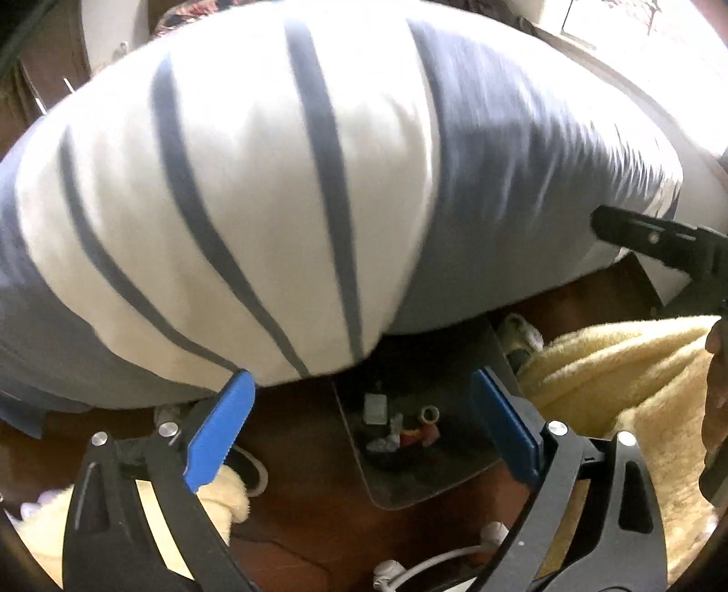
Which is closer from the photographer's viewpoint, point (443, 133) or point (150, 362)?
point (443, 133)

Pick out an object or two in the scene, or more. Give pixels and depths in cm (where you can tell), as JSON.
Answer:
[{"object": "big pillow", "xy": [273, 191], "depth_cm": 8.4}, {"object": "reddish-brown floor", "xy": [300, 524], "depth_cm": 33.5}, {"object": "cream fluffy blanket", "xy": [614, 378]}, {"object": "dark tray", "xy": [455, 478], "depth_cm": 34.2}]

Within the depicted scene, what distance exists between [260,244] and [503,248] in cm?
14.1

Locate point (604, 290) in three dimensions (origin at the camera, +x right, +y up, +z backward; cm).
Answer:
(69.1, 1.0, -58.6)

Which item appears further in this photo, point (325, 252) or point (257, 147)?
point (325, 252)

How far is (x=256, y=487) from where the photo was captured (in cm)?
35.0

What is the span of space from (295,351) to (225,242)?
0.353ft

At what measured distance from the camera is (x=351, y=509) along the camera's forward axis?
353mm

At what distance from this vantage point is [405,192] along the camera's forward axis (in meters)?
0.102

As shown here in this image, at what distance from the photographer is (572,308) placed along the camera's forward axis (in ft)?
1.792

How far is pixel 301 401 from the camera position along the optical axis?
0.424 m

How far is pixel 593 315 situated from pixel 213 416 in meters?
0.790

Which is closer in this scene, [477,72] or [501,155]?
[477,72]

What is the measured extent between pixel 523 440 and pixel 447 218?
0.318 ft

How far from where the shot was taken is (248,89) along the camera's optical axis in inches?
2.47

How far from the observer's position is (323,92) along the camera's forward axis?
0.228ft

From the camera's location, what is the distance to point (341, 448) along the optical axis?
396mm

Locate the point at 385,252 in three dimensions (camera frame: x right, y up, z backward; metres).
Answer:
(0.010, 0.019, -0.127)
